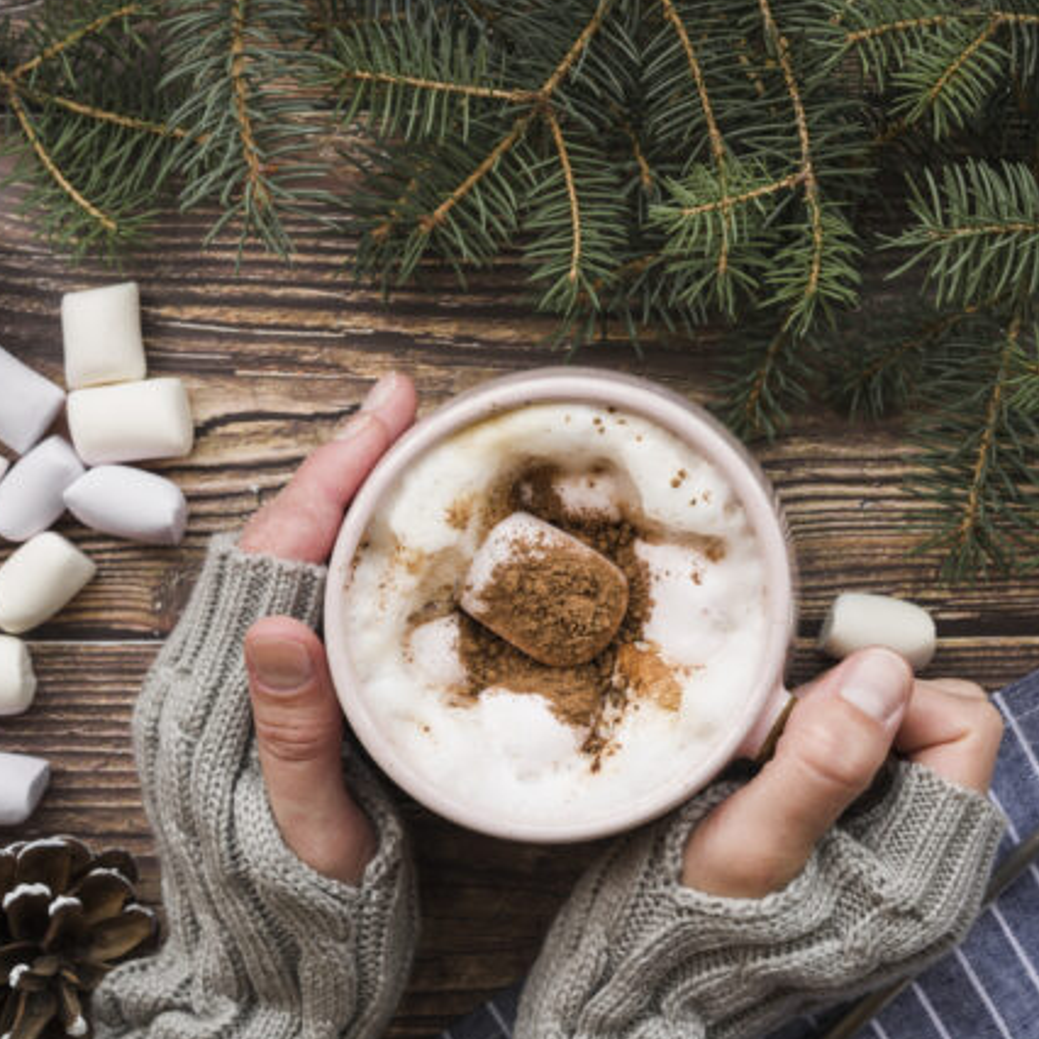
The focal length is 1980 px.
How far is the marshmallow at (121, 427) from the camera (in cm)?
53.9
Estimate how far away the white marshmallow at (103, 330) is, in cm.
54.0
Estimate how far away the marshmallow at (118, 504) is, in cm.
54.0
